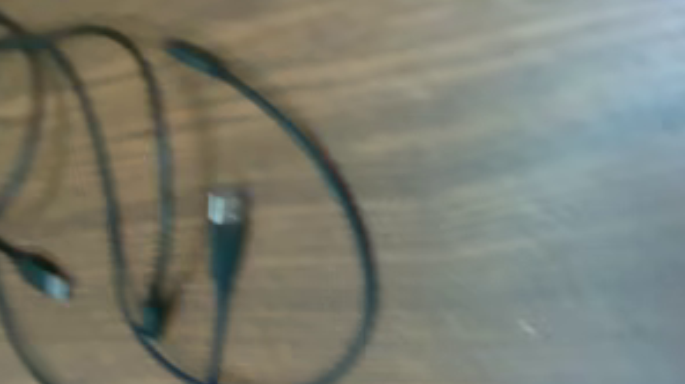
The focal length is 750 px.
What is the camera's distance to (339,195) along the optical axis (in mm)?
307

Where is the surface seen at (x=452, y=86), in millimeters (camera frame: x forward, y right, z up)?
(279, 38, 38)

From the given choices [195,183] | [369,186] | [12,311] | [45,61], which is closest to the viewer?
[369,186]

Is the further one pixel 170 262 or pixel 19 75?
pixel 19 75

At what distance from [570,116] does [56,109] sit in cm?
26.4

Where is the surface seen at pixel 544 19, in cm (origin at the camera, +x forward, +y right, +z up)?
(26.1, 6.5, 5.7)

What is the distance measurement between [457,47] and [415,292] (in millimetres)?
92

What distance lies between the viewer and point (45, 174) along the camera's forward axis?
0.400 meters

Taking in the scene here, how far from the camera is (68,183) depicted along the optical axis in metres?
0.390

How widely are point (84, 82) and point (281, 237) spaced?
0.469 ft

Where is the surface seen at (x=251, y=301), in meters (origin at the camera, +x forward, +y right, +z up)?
(0.334, -0.041, -0.049)

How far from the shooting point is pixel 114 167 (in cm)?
37.1

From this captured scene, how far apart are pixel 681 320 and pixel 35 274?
32.1 cm

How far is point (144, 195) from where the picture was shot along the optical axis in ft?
1.186

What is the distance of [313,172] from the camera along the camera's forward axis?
31.1cm

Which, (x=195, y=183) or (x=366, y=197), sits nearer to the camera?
(x=366, y=197)

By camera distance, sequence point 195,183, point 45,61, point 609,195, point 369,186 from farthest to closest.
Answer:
point 45,61, point 195,183, point 369,186, point 609,195

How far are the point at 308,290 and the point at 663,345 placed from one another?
0.129 meters

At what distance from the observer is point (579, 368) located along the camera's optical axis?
26.6 centimetres

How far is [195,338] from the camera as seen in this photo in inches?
13.89

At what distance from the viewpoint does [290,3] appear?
1.015 ft

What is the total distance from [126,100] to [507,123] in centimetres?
18.8
